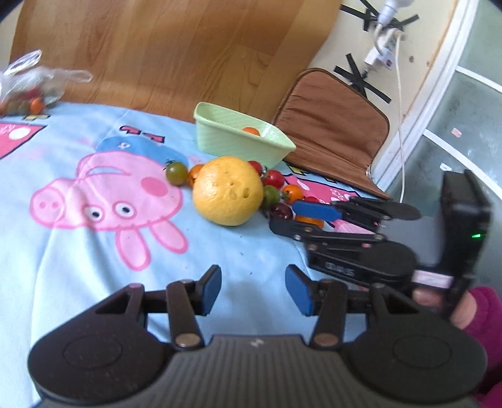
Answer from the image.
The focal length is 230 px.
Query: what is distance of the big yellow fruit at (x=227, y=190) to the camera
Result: It's roughly 20.3 cm from the lens.
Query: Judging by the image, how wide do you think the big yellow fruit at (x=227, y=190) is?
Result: Around 6.5 cm, I'd say.
